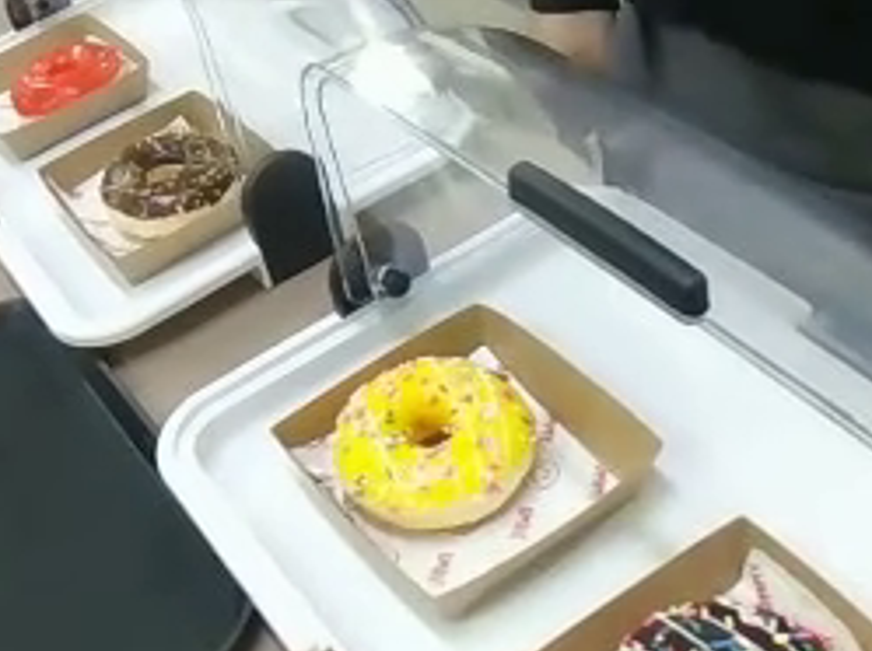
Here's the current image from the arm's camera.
narrower than 0.2 meters, the yellow donut?
Options: No | Yes
Answer:
Yes
